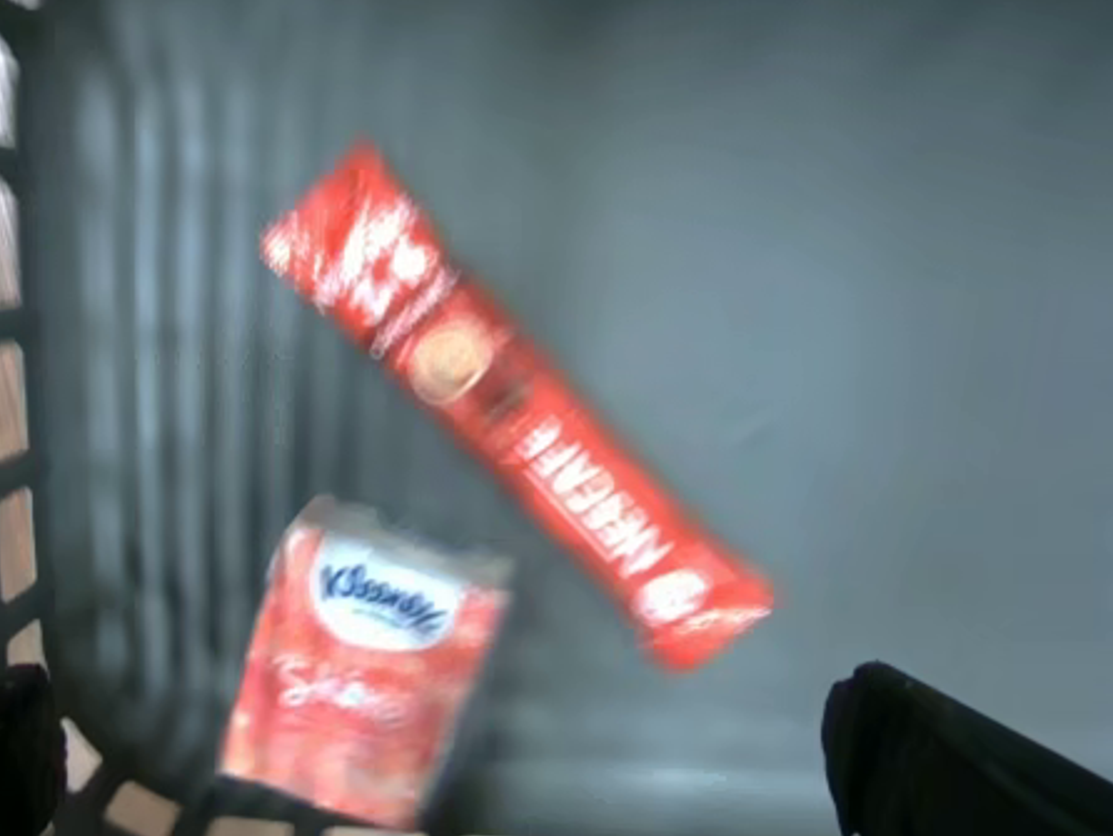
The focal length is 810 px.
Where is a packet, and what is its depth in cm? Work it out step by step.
Pixel: (380, 620)
Edge pixels: (256, 628), (465, 701)
Apparent span = sqrt((465 - 256)**2 + (701 - 628)**2) = 221 px
Actual span ~ 5.5 cm
Distance from the camera = focal length * actual span / apparent span = 810 * 5.5 / 221 = 20.2 cm
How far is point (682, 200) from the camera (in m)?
0.194
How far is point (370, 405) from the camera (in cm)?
20.7
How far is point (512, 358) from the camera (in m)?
0.194
